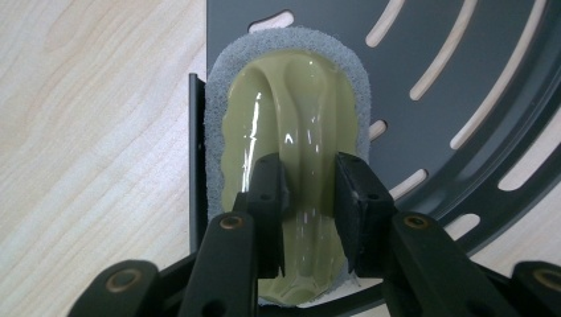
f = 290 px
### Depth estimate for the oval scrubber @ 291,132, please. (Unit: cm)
9.7 centimetres

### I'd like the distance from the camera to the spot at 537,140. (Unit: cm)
17.7 centimetres

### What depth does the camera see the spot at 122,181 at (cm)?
16.2 centimetres

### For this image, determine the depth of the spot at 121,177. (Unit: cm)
16.2 centimetres

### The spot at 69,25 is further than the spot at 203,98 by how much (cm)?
2.8 centimetres

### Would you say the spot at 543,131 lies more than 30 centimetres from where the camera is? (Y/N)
N

